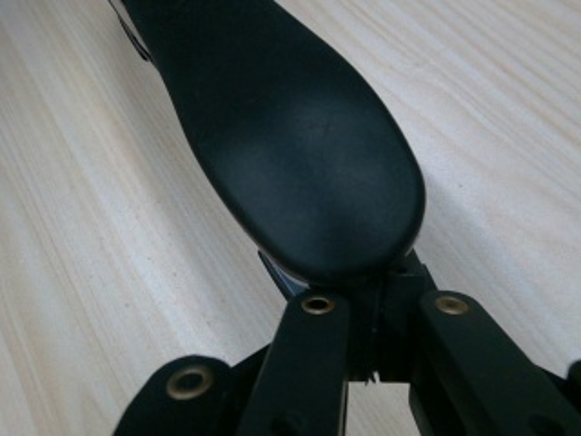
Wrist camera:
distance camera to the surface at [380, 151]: 3.5 in
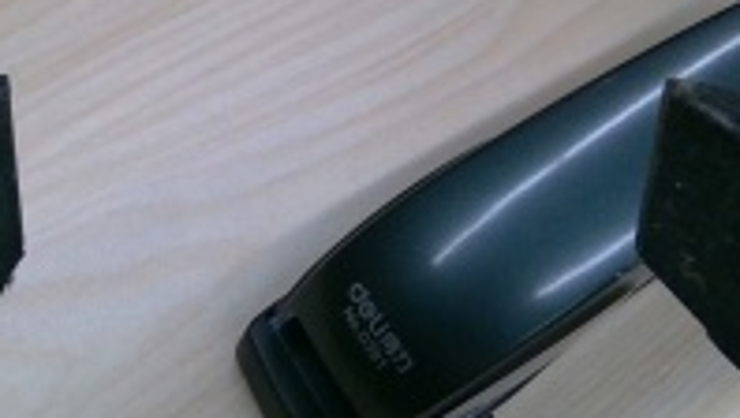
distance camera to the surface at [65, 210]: 8.7 in
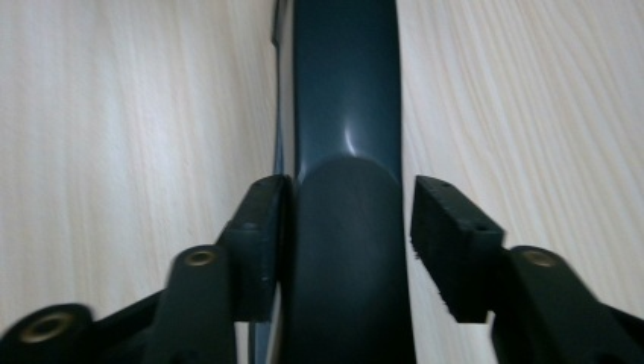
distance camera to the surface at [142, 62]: 6.8 in
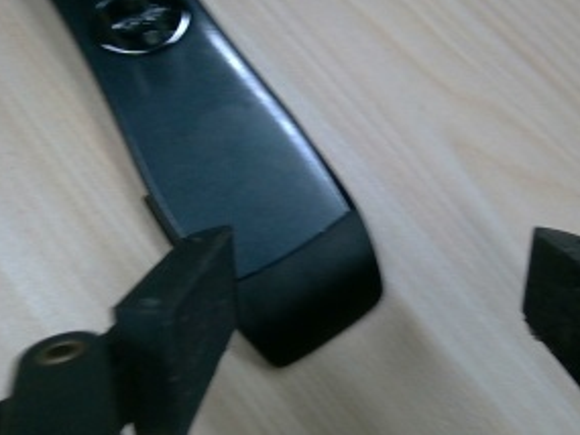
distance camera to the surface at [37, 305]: 5.0 in
